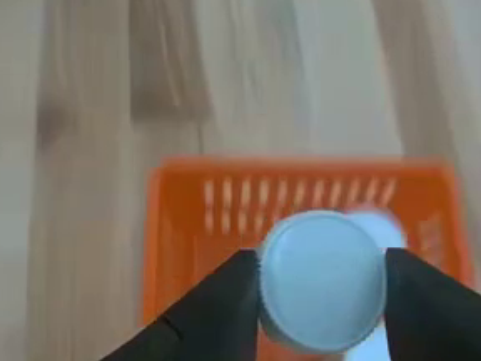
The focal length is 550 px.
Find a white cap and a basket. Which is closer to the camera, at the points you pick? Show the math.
White cap: at (321, 256), depth ≈ 10.6 cm
Basket: at (221, 199), depth ≈ 21.3 cm
Compare the depths: 10.6 < 21.3
Closer to the camera: white cap
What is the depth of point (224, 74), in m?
0.28
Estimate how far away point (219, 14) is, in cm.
28.8
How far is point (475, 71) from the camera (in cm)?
29.1
